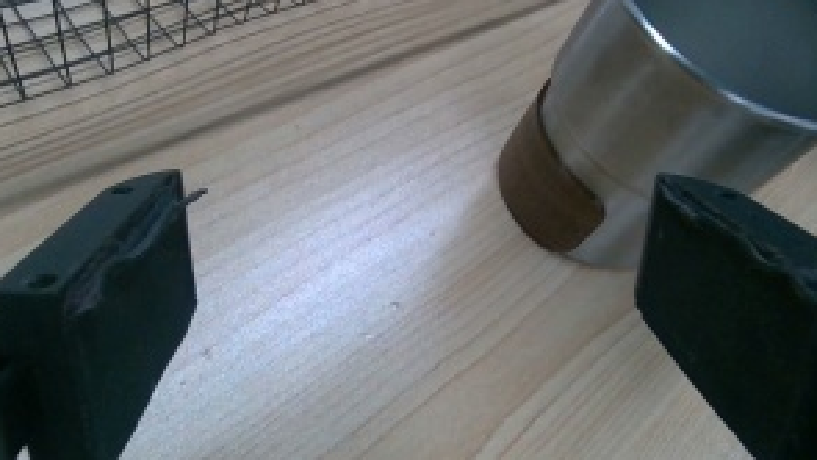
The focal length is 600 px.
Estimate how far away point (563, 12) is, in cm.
28.9
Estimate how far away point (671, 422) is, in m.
0.183
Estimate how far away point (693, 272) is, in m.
0.090
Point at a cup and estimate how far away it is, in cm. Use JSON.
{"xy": [707, 92], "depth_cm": 13.7}
